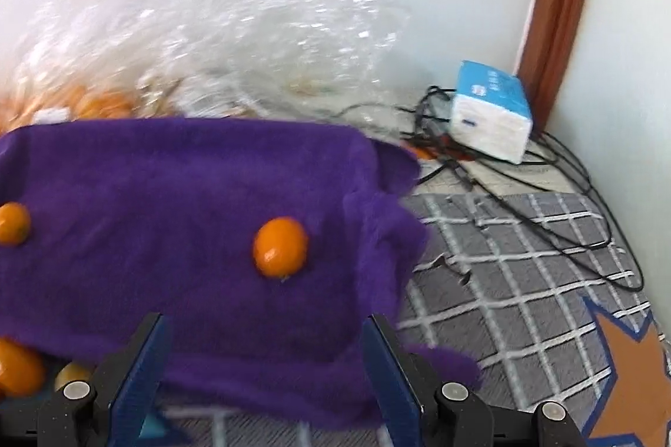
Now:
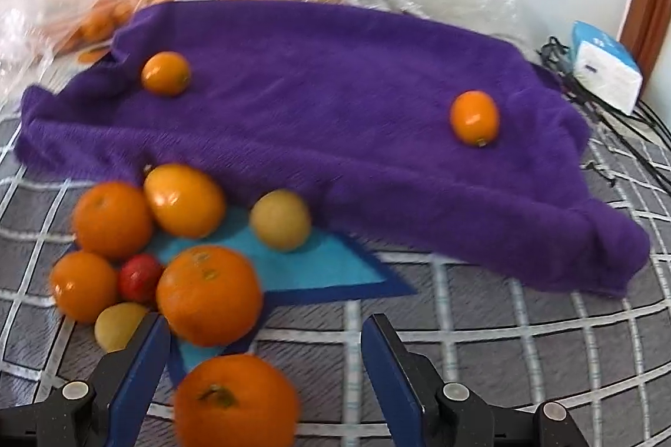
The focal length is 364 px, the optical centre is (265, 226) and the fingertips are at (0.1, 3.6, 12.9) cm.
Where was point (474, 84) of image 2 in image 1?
[304, 189]
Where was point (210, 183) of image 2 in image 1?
[28, 354]
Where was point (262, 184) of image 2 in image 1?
[63, 356]
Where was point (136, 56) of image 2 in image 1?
out of view
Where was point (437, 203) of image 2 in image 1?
[194, 377]
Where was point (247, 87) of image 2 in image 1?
[77, 231]
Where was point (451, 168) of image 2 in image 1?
[249, 311]
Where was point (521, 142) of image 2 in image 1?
[347, 255]
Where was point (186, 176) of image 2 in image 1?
[9, 350]
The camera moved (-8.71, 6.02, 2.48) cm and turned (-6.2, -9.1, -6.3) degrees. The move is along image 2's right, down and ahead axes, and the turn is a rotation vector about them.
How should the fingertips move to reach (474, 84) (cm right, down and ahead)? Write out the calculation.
Match in image 1: (304, 189)
Lens distortion: too large to triangulate
Estimated depth ≈ 24.0 cm
Right of the camera ≈ 16.7 cm
Down from the camera ≈ -11.4 cm
From the fingertips = (right, down, depth) - fingertips = (16.7, -11.4, 24.0) - (0.1, 3.6, 12.9) = (16.6, -15.0, 11.1) cm
If I closed now, would that point be between the fingertips? no
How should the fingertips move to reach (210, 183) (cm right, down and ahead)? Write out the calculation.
Match in image 1: (28, 354)
Lens distortion: too large to triangulate
Estimated depth ≈ 16.5 cm
Right of the camera = (x - centre x) * depth / focal length = (210 - 265) * 16.5 / 364 = -2.5 cm
Down from the camera = (y - centre y) * depth / focal length = (183 - 226) * 16.5 / 364 = -1.9 cm
From the fingertips = (right, down, depth) - fingertips = (-2.5, -1.9, 16.5) - (0.1, 3.6, 12.9) = (-2.6, -5.5, 3.6) cm
If I closed now, would that point be between the fingertips? no
